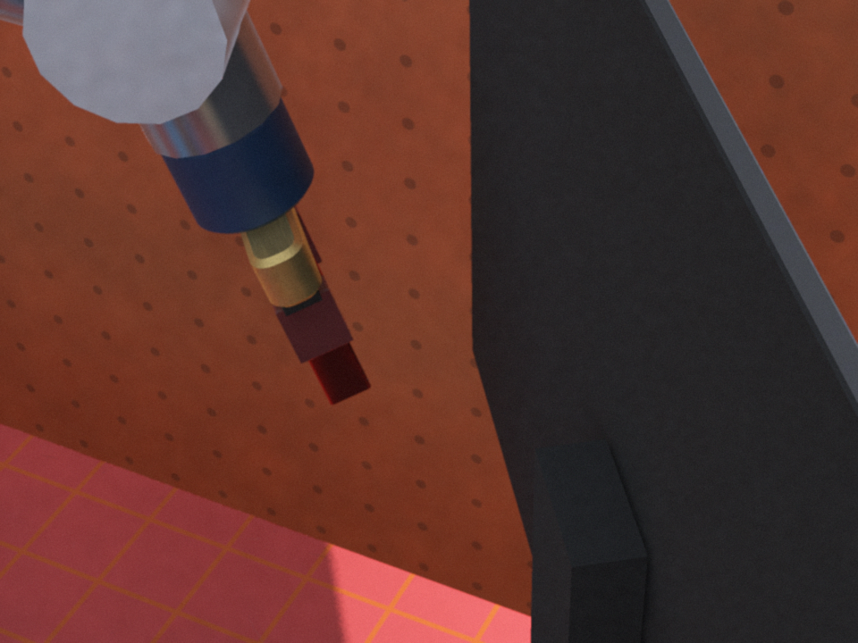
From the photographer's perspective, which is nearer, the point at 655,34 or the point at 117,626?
the point at 655,34

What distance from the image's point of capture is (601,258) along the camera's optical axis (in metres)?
0.580

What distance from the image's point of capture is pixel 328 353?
83.9cm

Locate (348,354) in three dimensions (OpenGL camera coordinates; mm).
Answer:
(-39, -16, -842)

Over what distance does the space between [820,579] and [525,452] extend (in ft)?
1.295

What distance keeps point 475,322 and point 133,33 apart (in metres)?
0.259

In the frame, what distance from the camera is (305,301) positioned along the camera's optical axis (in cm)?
79.8

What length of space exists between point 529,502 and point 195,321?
0.450 metres

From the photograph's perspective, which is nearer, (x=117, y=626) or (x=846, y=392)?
(x=846, y=392)

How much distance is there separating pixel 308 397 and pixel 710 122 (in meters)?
0.762

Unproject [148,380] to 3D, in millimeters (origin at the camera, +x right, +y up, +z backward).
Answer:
(-200, -42, -1251)

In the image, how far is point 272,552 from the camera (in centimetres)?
94.2

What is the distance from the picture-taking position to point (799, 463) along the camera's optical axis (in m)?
0.401

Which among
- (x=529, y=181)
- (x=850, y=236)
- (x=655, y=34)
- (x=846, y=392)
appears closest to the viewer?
(x=846, y=392)

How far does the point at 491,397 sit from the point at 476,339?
0.125ft

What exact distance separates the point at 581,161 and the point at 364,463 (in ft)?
2.065

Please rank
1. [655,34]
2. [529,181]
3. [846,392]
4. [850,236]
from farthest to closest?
1. [850,236]
2. [529,181]
3. [655,34]
4. [846,392]

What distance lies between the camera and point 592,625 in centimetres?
57.9

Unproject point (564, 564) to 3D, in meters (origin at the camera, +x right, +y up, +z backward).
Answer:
(0.044, -0.079, -0.571)

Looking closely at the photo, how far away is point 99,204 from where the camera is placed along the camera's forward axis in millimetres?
1159

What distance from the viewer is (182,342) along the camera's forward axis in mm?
1207

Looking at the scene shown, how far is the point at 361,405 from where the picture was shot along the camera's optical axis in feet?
3.804

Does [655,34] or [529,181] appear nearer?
[655,34]
